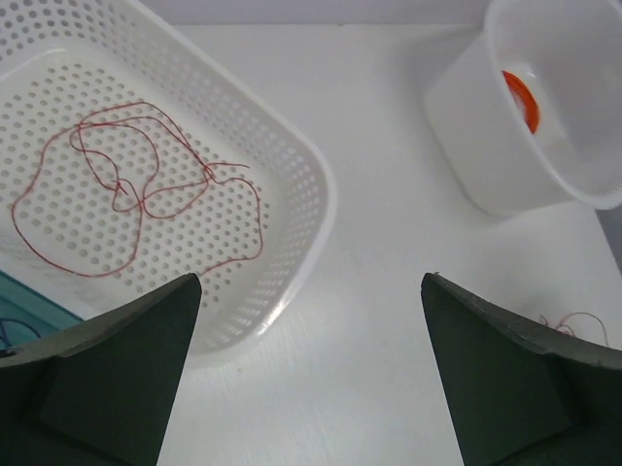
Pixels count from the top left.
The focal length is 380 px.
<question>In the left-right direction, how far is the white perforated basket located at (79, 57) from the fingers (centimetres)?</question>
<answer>23.9 cm left</answer>
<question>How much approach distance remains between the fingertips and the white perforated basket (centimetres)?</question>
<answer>around 30.7 cm</answer>
